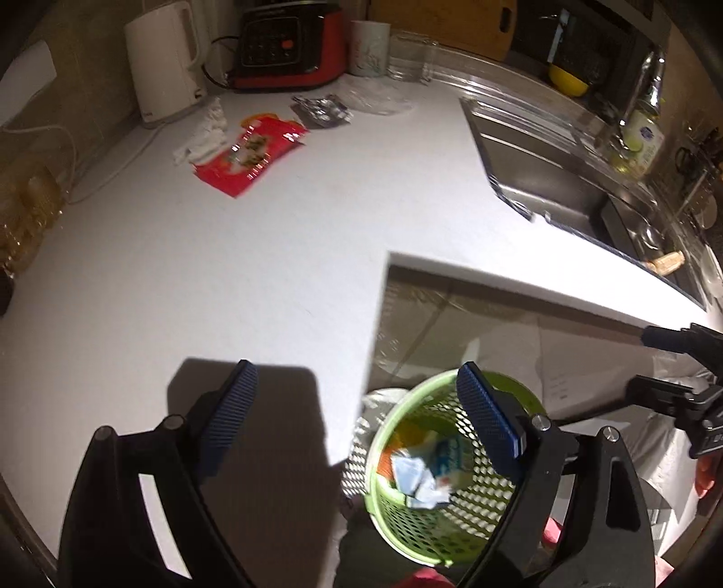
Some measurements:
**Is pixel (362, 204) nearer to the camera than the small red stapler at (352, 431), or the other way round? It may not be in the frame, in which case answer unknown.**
unknown

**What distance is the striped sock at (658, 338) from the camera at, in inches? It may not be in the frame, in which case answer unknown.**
unknown

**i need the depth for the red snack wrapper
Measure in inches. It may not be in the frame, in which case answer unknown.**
Maybe 10.4 inches.

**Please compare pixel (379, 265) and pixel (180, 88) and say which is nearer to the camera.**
pixel (379, 265)

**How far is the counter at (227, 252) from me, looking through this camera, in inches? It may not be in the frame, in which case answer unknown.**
Approximately 8.1 inches.

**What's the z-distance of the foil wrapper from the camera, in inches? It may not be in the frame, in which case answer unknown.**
Somewhere near 13.2 inches.

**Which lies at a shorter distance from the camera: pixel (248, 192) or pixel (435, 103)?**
Pixel (248, 192) is closest.

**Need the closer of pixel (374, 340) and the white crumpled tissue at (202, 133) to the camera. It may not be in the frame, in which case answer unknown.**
Pixel (374, 340) is nearer the lens.

